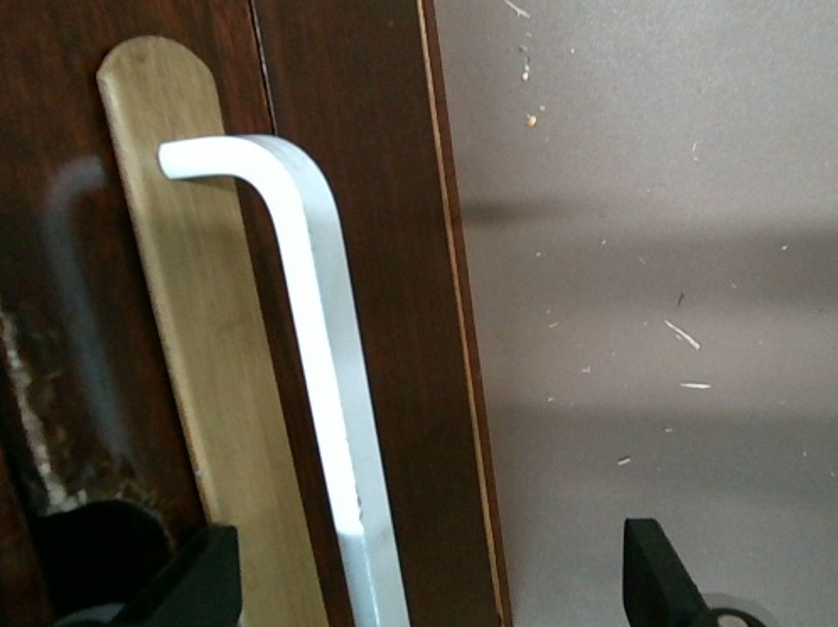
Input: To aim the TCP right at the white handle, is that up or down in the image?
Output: Go up.
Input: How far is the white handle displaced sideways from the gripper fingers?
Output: Approximately 1.0 inches to the left.
